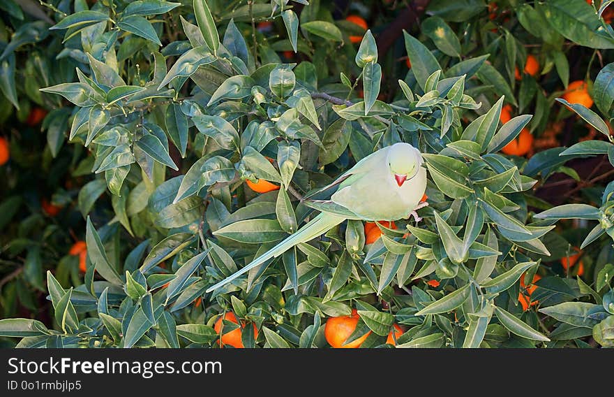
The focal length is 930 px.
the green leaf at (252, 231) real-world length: 0.10 meters
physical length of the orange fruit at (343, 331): 0.07 meters
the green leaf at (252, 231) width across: 0.03 meters
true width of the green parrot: 0.07 meters
